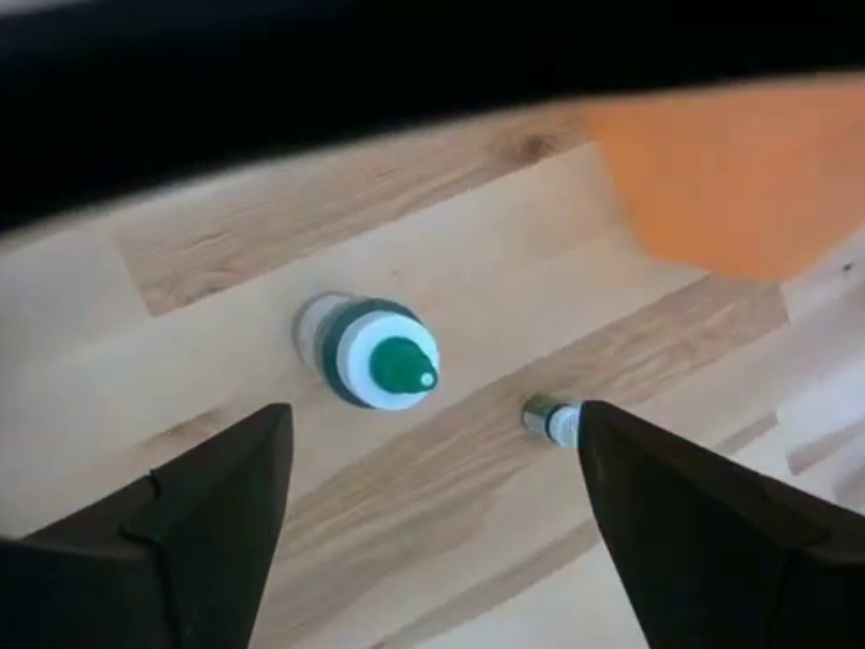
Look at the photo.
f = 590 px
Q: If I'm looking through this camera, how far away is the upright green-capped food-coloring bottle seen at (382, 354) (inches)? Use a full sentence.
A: The upright green-capped food-coloring bottle seen at (382, 354) appears at a camera distance of 6.1 inches.
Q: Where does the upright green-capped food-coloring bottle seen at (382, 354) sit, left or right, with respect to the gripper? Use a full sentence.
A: Compared with the jaws, the upright green-capped food-coloring bottle seen at (382, 354) is off to the left.
